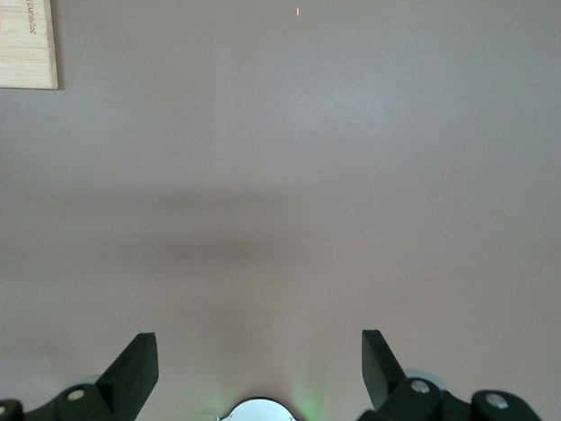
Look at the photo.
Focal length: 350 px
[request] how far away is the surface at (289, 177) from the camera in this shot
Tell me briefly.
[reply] 62.7 centimetres or so.
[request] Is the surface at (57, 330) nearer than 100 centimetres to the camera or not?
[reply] Yep
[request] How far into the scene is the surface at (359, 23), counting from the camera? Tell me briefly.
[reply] Depth: 57.2 centimetres.
